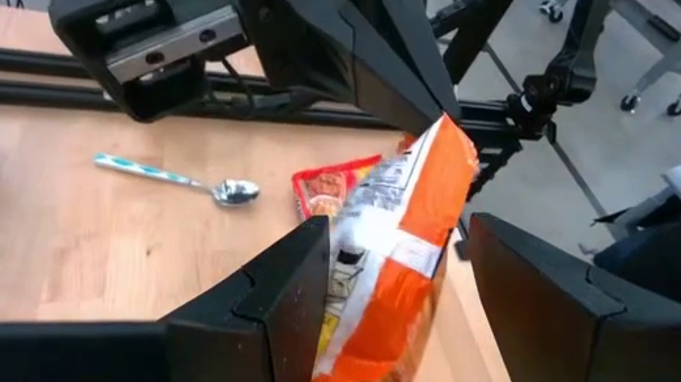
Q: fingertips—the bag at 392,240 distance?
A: 0.3cm
